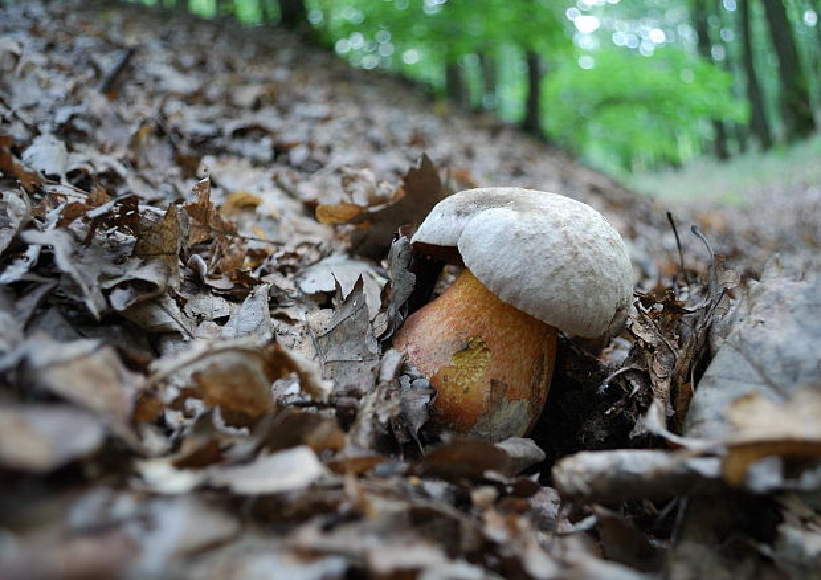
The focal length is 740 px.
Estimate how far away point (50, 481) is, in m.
0.196
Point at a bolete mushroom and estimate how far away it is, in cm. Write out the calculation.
Location: (510, 302)
Edges: (446, 427), (566, 199)
Span in pixels = √((566 − 446)² + (427 − 199)²) = 258 px
Physical span ≈ 11.2 cm
Distance from the camera = focal length × physical span / span in pixels = 740 × 11.2 / 258 = 32.1 cm
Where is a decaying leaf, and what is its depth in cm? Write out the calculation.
Location: (762, 350)
Edges: (698, 436), (817, 276)
Span in pixels = √((817 − 698)² + (436 − 276)²) = 199 px
Physical span ≈ 7.6 cm
Distance from the camera = focal length × physical span / span in pixels = 740 × 7.6 / 199 = 28.3 cm
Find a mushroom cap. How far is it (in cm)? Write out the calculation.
Location: (536, 256)
Edges: (433, 208), (629, 298)
Span in pixels = √((629 − 433)² + (298 − 208)²) = 216 px
Physical span ≈ 8.8 cm
Distance from the camera = focal length × physical span / span in pixels = 740 × 8.8 / 216 = 30.1 cm
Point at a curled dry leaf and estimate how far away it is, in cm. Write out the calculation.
Location: (634, 474)
Edges: (554, 477), (719, 473)
Span in pixels = √((719 − 554)² + (477 − 473)²) = 165 px
Physical span ≈ 5.6 cm
Distance from the camera = focal length × physical span / span in pixels = 740 × 5.6 / 165 = 25.1 cm
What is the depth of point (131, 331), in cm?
29.6
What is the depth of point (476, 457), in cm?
26.4
